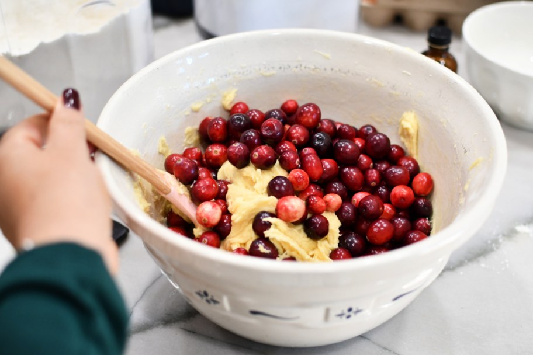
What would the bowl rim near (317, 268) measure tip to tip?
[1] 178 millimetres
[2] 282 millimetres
2
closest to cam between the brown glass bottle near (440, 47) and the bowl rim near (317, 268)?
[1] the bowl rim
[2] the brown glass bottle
1
